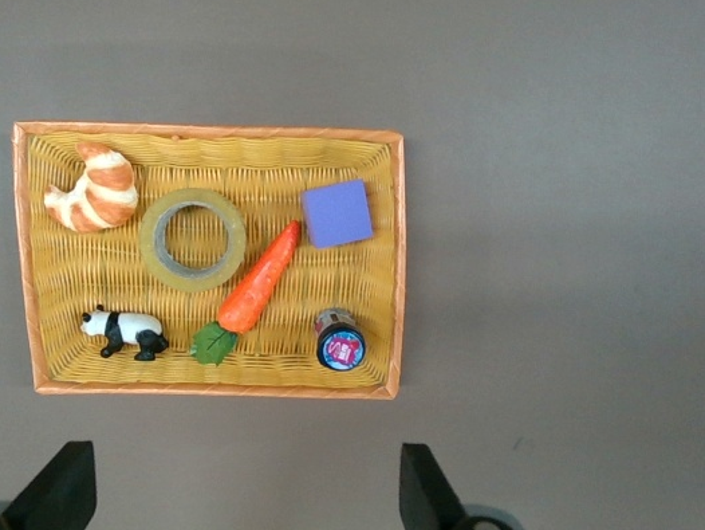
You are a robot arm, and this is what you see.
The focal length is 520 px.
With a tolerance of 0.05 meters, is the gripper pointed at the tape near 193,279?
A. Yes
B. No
B.

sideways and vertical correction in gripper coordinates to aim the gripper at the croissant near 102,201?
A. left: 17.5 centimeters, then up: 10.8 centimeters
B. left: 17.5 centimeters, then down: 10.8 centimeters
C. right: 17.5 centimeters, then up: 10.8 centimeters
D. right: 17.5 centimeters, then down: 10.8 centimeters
A.

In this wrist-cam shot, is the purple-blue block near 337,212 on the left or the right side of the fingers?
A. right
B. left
A.

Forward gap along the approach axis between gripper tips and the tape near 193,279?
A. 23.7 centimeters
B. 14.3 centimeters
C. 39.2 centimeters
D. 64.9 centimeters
C.

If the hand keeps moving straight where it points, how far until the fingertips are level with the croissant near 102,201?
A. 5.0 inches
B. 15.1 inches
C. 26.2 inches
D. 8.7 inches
B.

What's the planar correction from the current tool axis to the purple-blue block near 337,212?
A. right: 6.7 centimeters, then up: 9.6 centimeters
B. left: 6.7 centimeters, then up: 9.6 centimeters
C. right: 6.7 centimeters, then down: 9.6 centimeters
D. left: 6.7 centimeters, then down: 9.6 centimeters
A.

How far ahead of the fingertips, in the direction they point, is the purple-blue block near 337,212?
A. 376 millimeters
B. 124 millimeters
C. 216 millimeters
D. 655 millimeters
A.

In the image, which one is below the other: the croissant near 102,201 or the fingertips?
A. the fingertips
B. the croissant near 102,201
A.

